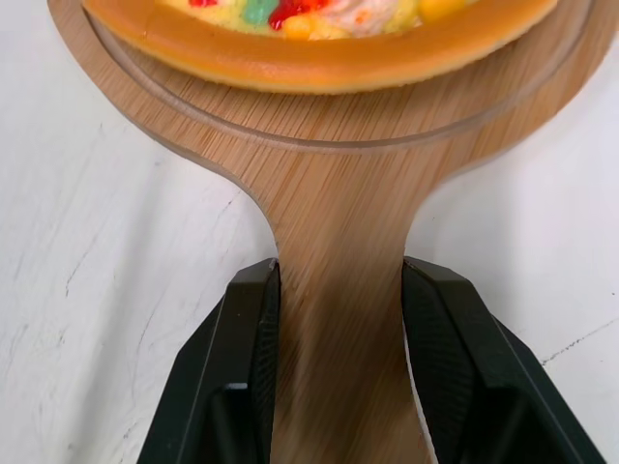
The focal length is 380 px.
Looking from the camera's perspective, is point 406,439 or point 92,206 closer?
point 406,439

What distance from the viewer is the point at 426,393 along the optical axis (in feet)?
0.248

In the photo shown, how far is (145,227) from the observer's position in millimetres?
111

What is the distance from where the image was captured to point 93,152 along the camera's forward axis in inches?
4.65

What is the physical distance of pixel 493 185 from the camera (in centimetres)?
11.3

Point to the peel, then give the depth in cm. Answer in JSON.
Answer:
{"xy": [339, 208], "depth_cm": 9.8}

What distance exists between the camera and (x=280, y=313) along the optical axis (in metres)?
0.090

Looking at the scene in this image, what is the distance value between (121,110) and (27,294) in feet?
0.189

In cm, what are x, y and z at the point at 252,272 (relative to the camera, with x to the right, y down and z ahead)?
(-1.3, 0.9, 8.6)

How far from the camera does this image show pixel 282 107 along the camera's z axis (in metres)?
0.104

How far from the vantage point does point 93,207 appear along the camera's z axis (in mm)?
113

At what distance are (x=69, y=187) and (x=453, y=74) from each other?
11.7 centimetres

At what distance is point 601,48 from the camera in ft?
0.359

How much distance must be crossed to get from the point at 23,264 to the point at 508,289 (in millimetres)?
137

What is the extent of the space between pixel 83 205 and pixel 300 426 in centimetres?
8.8

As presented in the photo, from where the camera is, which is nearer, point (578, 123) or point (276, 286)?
point (276, 286)

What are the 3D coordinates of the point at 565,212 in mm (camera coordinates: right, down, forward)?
(74, -6, 109)
